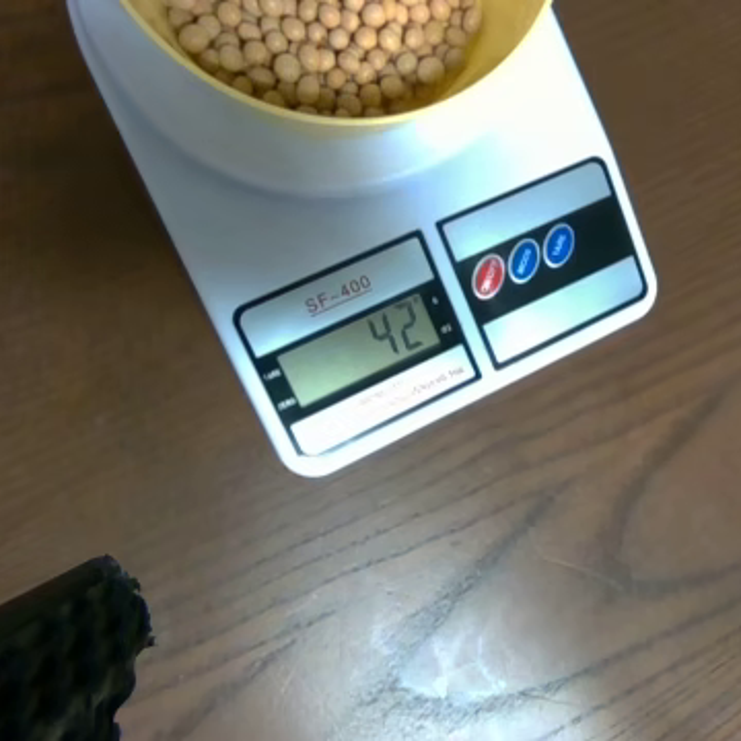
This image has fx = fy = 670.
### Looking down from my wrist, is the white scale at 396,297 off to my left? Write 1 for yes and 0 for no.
1

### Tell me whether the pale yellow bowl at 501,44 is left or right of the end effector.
Looks like right.

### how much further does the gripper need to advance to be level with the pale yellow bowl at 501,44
Looks like 12.9 cm.

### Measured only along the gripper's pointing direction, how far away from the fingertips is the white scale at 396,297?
The white scale at 396,297 is 14.1 cm ahead.

